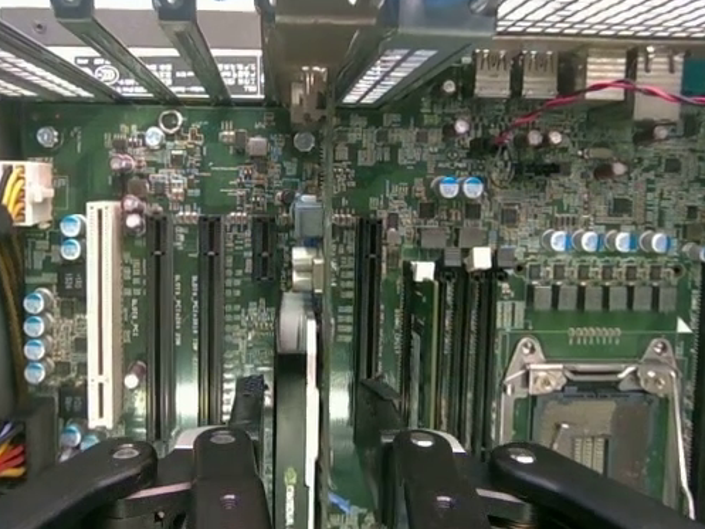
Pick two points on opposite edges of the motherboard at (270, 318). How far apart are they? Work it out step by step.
Physical size ≈ 27.1 cm
Opposite edges: (29, 340), (701, 279)
Size in pixels = √((701 - 29)² + (340 - 279)²) = 675 px
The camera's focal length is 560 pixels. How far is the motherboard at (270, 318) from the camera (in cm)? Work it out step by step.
Distance = focal length · physical size / size in pixels = 560 · 27.1 / 675 = 22.5 cm
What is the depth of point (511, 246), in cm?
22.4
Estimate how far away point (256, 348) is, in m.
0.223
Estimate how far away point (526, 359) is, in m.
0.226
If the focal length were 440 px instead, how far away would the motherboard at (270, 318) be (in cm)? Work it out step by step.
Distance = focal length · physical size / size in pixels = 440 · 27.1 / 675 = 17.7 cm
